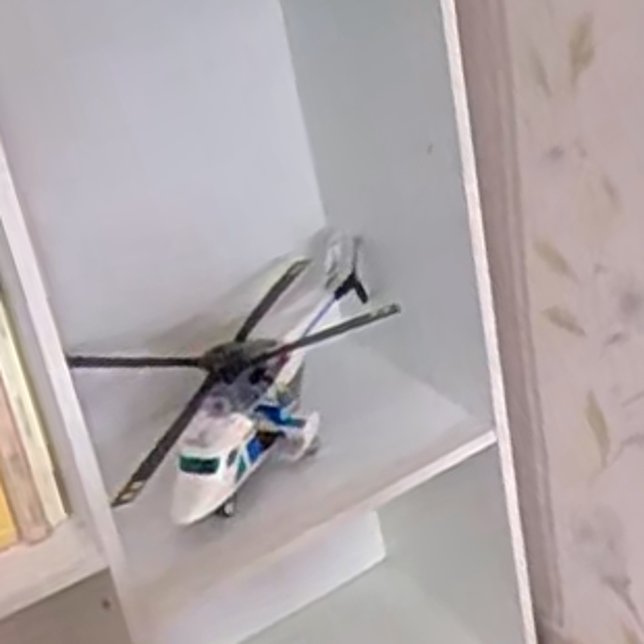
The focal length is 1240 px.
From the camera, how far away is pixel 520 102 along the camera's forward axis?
2.573 feet

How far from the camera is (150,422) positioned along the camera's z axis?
3.196 feet

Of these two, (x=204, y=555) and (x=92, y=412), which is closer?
(x=204, y=555)

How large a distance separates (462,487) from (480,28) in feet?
1.802

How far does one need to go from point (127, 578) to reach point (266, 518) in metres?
0.106

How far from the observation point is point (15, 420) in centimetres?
79.5

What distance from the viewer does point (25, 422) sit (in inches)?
31.60

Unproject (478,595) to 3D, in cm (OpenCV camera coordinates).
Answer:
(14.4, 25.0, 113.3)

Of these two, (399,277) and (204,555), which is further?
(399,277)

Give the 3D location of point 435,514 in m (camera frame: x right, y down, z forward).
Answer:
(0.111, 0.187, 1.205)

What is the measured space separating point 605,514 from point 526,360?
12.7 centimetres

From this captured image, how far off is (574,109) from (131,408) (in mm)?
424

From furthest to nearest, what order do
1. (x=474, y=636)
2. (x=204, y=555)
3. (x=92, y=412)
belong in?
(x=474, y=636) > (x=92, y=412) > (x=204, y=555)

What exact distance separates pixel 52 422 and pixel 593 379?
0.364 metres

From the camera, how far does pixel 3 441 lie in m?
0.800

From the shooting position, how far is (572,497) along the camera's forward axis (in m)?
0.940

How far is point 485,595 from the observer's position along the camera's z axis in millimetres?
1127

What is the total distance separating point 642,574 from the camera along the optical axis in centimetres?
89.4

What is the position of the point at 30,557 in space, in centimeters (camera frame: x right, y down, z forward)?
(-18.6, 15.1, 82.8)

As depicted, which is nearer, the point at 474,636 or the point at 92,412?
the point at 92,412

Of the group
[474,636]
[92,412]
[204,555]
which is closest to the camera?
[204,555]

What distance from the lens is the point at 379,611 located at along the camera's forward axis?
115.6 cm

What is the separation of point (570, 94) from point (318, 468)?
0.352 m
